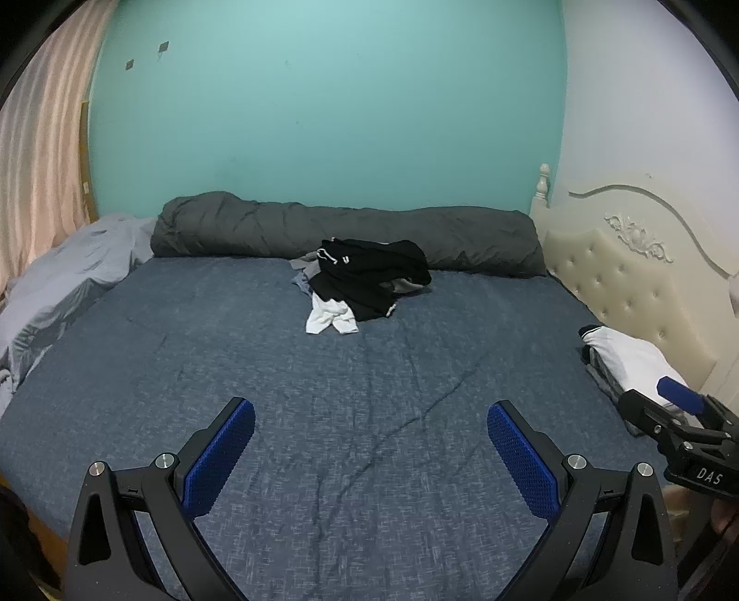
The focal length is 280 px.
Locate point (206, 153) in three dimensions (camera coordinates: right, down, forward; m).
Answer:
(-0.838, -0.821, 1.102)

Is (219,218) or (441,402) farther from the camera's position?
(219,218)

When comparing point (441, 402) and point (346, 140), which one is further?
point (346, 140)

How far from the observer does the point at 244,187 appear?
1.23 meters

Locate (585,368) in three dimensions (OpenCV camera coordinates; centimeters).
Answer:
(66.6, 16.7, 68.2)

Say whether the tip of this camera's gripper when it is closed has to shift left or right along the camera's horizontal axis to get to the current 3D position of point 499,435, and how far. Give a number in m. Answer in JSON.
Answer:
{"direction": "right", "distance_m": 0.052}

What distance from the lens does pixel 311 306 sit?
854 millimetres

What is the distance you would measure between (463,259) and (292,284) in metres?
0.70

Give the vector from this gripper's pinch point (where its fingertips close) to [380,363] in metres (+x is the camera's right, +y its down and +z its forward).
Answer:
(0.025, 0.082, 0.547)

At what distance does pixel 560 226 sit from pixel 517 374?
938 mm

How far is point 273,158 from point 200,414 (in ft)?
3.91

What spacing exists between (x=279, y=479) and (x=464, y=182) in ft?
4.74

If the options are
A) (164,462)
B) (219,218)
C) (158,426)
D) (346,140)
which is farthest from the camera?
(346,140)

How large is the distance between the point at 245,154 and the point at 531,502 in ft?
5.00

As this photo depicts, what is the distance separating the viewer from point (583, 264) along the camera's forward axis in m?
0.98

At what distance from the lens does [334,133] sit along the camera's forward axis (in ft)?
3.73

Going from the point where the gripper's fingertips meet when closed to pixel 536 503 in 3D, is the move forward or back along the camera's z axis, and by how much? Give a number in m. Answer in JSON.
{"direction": "back", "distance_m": 0.068}

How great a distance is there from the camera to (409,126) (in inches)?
44.66

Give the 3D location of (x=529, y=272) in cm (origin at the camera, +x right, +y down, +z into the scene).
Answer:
(74.0, -19.6, 116.5)

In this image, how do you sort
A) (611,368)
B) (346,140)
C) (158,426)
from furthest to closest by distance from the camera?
(346,140)
(611,368)
(158,426)

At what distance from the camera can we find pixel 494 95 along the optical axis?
102.2cm

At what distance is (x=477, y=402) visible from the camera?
0.59m

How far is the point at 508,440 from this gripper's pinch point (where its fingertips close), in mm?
67

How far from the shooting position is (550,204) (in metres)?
1.26

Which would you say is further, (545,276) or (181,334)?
(545,276)

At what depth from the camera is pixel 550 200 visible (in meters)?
1.27

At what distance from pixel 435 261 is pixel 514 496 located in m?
0.95
